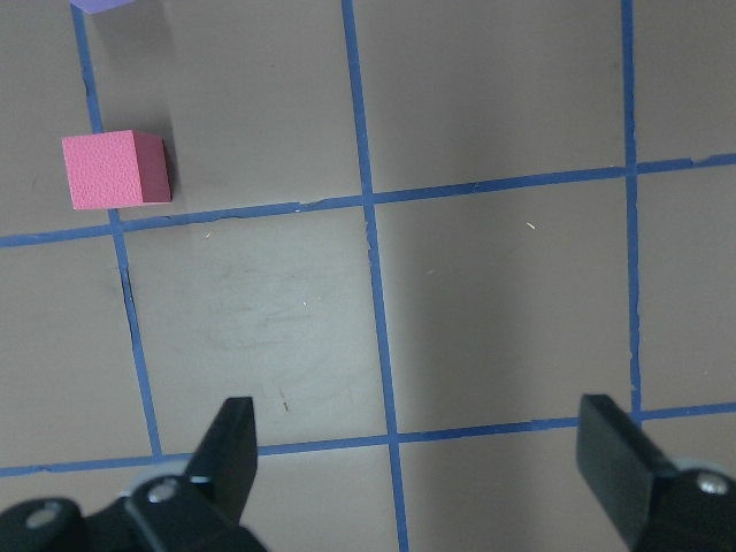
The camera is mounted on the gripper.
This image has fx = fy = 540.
- Quick one: fingertip distance to the pinkish-red block located at (116, 169)?
- 38.4 centimeters
